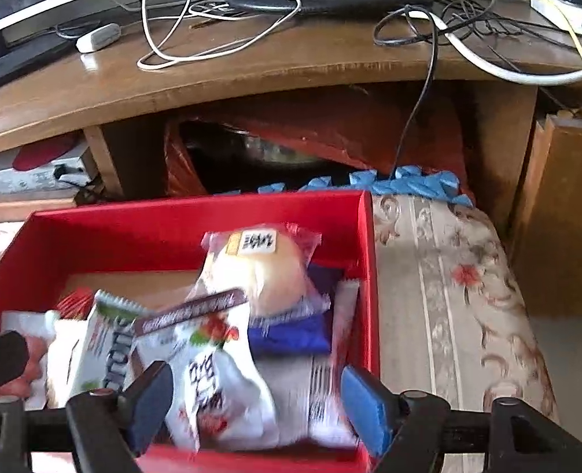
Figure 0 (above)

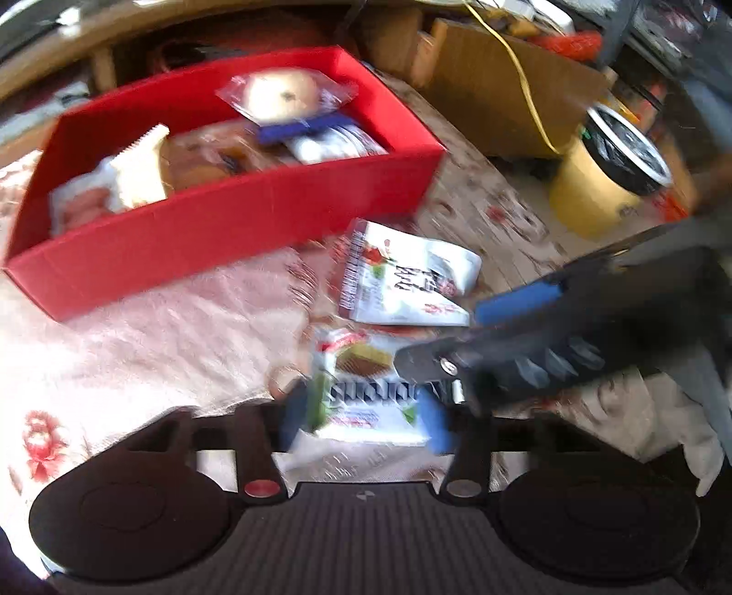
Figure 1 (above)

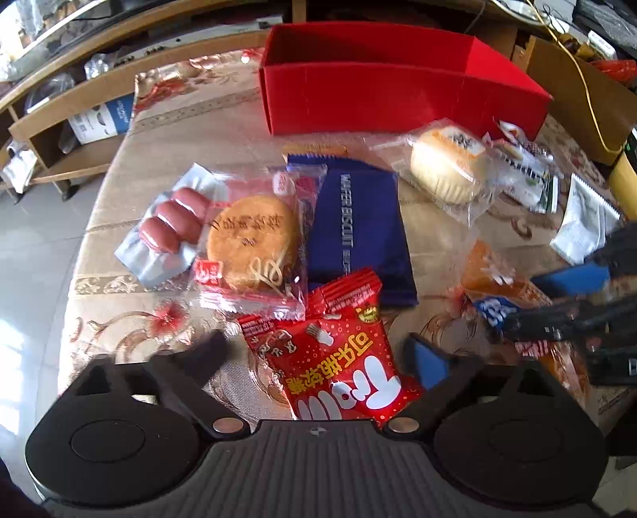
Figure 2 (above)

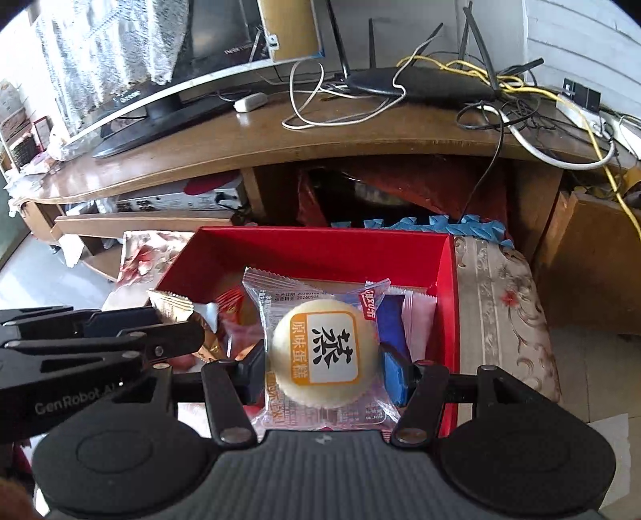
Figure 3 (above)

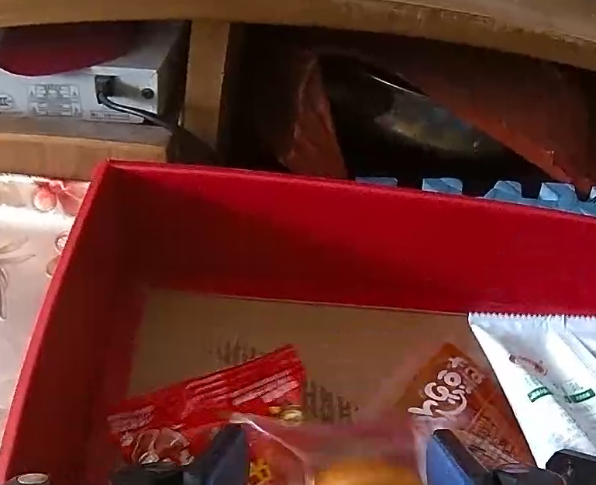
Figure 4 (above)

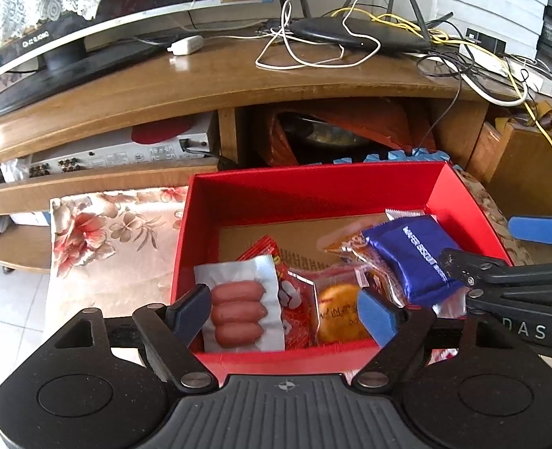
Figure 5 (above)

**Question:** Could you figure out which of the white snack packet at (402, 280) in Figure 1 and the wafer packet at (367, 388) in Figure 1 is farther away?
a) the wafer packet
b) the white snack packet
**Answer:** b

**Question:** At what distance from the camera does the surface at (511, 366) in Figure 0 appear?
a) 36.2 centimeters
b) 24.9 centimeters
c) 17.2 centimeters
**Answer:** b

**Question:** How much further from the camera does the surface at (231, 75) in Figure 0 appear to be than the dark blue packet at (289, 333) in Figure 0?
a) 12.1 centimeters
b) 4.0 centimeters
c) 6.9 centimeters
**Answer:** c

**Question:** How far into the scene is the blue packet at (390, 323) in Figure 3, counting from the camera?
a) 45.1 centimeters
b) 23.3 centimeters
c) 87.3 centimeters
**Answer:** b

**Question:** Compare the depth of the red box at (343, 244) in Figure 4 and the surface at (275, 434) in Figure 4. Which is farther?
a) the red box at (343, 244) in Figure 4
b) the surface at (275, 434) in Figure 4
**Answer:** a

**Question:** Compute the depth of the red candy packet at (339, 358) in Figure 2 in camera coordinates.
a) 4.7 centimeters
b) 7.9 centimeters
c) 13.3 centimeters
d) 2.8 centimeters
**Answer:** c

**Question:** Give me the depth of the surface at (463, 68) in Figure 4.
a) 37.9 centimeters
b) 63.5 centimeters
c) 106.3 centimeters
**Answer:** a

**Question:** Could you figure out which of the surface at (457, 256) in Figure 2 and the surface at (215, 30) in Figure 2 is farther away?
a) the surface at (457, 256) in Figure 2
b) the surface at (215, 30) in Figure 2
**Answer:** b

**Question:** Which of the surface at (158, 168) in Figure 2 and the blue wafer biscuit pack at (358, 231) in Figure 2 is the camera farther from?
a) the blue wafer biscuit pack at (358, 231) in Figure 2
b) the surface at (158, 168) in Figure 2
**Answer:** b

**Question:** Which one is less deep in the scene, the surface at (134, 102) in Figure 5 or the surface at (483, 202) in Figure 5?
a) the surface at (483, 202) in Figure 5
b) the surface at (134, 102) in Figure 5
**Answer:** b

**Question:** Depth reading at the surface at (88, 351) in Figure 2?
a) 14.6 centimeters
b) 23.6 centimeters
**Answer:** a

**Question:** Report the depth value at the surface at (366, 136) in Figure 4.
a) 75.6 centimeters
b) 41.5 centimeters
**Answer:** b

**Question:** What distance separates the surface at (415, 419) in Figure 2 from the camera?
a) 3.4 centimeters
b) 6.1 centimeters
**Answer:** b

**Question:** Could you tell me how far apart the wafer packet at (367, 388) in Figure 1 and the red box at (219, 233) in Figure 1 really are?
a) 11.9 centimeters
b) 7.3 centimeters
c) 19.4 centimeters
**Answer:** a

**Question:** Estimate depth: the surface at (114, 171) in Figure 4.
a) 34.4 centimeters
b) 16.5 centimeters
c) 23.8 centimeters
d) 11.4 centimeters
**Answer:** c

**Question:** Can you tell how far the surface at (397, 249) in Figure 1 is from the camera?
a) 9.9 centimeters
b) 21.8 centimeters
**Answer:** b

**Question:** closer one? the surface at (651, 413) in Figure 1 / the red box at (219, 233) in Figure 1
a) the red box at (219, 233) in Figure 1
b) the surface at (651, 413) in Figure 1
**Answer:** a

